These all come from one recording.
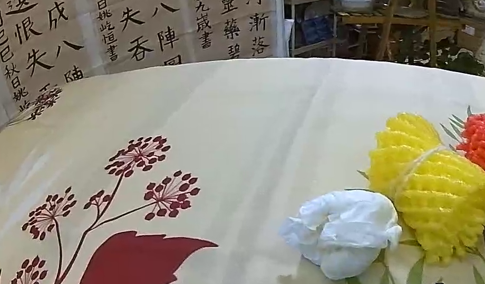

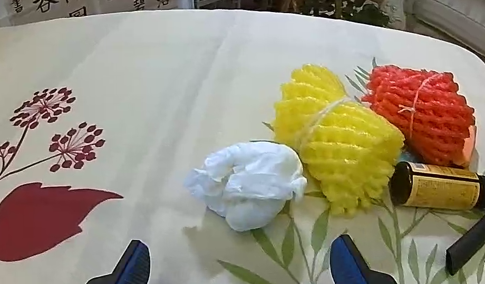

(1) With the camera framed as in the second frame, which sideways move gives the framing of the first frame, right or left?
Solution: Left.
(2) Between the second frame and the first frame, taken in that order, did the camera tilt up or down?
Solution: Up.
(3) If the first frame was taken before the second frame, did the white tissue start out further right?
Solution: Yes.
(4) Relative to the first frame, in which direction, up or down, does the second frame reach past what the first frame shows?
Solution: Down.
